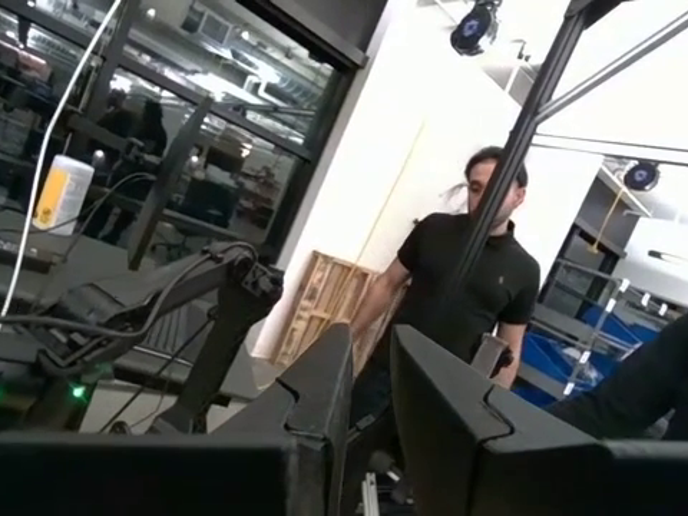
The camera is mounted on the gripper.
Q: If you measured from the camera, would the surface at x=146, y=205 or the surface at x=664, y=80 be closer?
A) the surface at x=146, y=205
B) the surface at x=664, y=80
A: A
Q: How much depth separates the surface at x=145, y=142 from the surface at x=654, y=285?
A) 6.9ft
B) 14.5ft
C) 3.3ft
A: C
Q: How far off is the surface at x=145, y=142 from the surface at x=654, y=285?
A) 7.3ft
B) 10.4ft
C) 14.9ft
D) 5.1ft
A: C
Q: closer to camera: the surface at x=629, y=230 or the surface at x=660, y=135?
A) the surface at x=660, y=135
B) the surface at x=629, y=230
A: A
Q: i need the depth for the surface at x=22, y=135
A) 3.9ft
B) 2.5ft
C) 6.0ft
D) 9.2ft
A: D
